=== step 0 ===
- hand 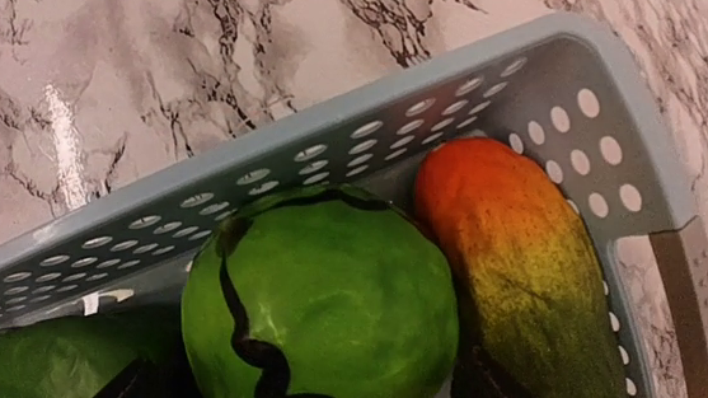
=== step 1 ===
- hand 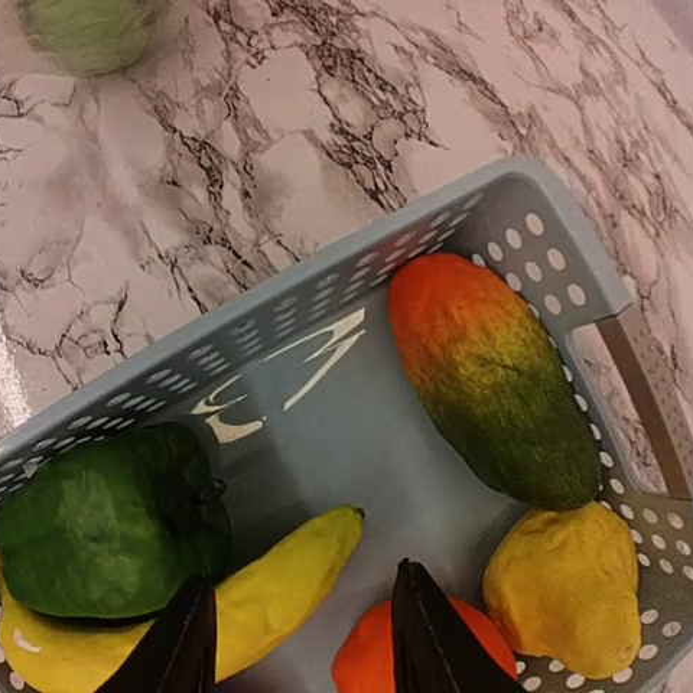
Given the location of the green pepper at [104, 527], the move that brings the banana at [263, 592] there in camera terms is 5 cm left, 2 cm up and 1 cm back.
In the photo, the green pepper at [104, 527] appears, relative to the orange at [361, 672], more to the left.
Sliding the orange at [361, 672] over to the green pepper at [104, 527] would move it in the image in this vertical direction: up.
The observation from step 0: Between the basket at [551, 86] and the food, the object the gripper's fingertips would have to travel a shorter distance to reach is the food.
